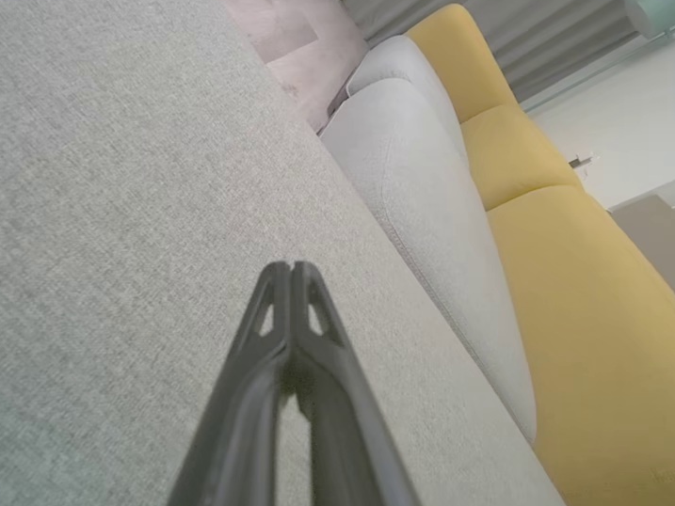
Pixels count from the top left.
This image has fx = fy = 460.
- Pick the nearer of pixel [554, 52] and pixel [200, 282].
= pixel [200, 282]
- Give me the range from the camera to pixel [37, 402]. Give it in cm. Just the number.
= 11.8
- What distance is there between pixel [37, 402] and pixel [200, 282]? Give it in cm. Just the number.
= 7.8
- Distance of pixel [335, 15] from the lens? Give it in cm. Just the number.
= 286.2
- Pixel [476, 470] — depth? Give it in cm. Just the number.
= 34.3
